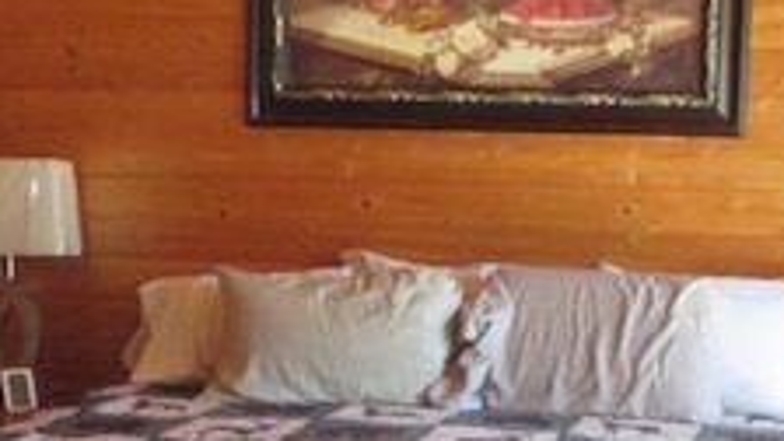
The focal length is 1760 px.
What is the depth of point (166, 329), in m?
4.523
